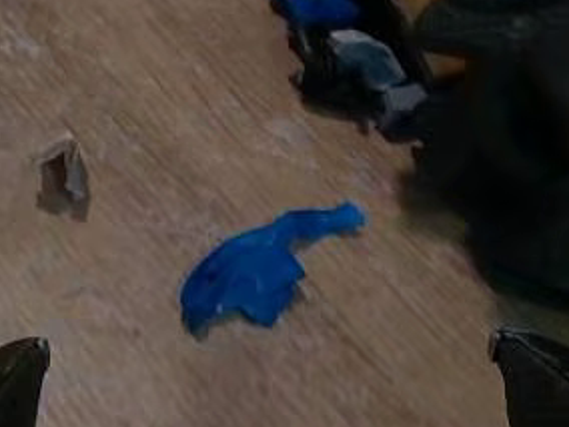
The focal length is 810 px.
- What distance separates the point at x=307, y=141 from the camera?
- Approximately 0.237 m.
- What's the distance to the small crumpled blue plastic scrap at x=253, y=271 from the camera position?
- Approximately 0.197 m.
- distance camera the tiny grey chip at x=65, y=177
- Approximately 0.207 m.
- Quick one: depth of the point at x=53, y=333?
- Approximately 0.181 m.
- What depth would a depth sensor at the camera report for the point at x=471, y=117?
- Approximately 0.213 m.
